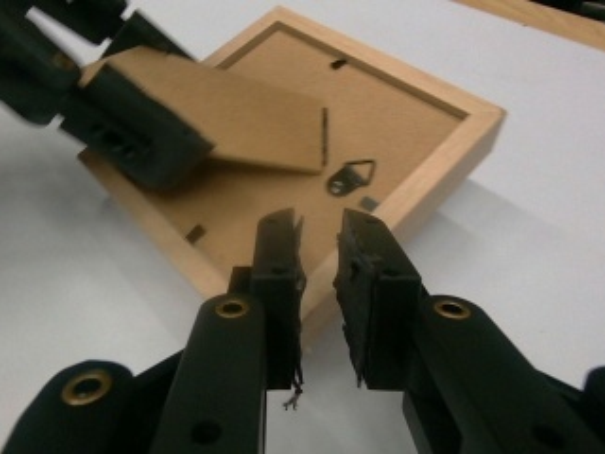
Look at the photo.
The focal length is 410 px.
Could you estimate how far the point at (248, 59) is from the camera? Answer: Looks like 7.4 inches.
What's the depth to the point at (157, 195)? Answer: I'd estimate 6.0 inches.
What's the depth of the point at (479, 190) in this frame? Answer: About 7.9 inches from the camera.
